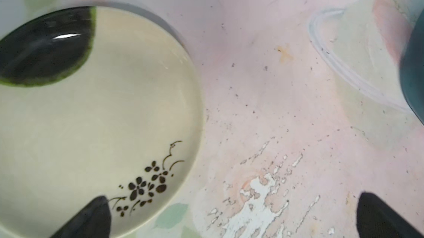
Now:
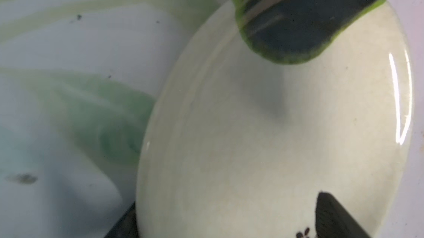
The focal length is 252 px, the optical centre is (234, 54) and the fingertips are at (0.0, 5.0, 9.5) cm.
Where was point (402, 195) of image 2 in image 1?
[278, 96]
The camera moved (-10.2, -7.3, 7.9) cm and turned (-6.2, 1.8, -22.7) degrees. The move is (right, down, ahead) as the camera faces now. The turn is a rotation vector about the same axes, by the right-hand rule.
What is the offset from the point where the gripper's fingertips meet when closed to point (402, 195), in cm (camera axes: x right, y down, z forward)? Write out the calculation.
In image 1: (278, 96)
Lens distortion: small
Without the rotation = (278, 96) rotated by (6.2, -1.8, 22.7) degrees = (256, 81)
Shift in x = 256 − 402 = -146 px
Pixels from centre = 256 − 234 = 22 px
Depth = (focal length × move right − pixels from centre × move ahead) ÷ shift = (252 × (-10.2) − 22 × 7.9) ÷ (-146) = (-2570.4 − 173.8) ÷ (-146) = -2744.2 ÷ (-146) = 18.8 cm
Right of the camera ≈ 12.6 cm
Down from the camera ≈ 9.8 cm
Offset = (right, down, depth) − fingertips = (12.6, 9.8, 18.8) − (0.0, 5.0, 9.5) = (12.6, 4.8, 9.3) cm
Between the fingers? no
